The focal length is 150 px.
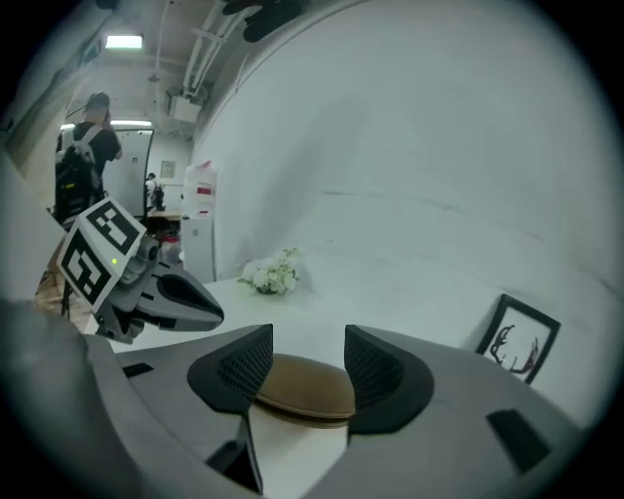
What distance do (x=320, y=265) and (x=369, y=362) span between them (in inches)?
14.46

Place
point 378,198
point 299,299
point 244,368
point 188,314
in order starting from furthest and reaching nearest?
point 299,299, point 378,198, point 188,314, point 244,368

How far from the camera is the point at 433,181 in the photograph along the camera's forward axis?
22.8 cm

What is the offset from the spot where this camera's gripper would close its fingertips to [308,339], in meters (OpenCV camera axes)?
(0.001, 0.132, 0.172)

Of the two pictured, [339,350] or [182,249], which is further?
[182,249]

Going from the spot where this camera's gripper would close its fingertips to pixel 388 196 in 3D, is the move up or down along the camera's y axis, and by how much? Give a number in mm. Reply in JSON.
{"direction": "up", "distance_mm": 171}

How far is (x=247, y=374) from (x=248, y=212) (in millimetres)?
751

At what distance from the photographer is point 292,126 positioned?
46.0 cm

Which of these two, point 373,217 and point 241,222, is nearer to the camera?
point 373,217

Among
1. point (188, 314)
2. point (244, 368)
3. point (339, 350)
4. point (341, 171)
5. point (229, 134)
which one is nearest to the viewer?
point (244, 368)

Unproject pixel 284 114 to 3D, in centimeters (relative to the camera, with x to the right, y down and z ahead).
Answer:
(-11.4, -56.8, 48.3)

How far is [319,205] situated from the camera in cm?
41.6

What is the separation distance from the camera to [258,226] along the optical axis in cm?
64.3

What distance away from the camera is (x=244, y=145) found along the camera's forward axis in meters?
0.720

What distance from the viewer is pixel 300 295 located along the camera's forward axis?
43.2 centimetres

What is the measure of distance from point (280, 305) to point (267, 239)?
1.036ft

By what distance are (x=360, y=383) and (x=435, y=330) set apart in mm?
295

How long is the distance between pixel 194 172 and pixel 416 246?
1.473 m

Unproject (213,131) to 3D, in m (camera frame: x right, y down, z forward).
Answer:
(-1.182, -1.433, 1.286)

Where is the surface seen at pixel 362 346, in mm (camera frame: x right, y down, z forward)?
(28, 54, 72)

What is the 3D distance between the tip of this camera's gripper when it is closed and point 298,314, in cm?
26.8

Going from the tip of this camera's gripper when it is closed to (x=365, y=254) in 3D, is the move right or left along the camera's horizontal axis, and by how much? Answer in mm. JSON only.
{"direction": "right", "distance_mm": 135}

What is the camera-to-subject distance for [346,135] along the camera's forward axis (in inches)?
13.20

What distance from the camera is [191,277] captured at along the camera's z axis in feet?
0.575

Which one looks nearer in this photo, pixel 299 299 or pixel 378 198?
pixel 378 198

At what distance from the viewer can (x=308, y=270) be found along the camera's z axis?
463mm

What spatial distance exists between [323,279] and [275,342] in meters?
0.223
